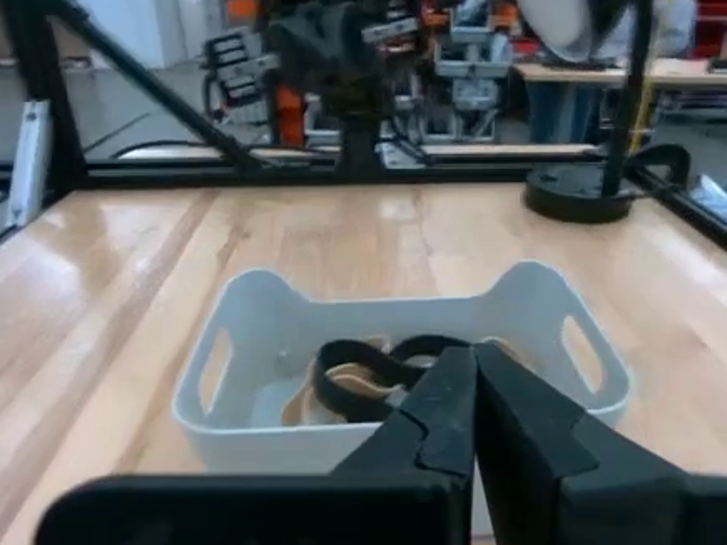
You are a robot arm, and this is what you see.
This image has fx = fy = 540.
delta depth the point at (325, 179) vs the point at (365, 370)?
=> 377 mm.
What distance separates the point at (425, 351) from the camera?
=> 329 mm.
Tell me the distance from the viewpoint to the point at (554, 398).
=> 75 mm.
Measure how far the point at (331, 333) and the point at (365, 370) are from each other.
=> 39 mm.
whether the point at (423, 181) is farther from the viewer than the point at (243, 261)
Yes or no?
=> Yes.
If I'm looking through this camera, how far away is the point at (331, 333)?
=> 336 mm.
